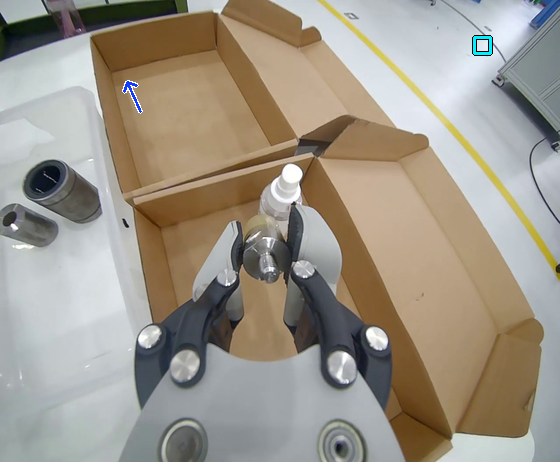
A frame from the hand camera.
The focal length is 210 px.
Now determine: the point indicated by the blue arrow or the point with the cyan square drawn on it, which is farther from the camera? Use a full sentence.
Of the two, the point indicated by the blue arrow and the point with the cyan square drawn on it, the farther is the point with the cyan square drawn on it.
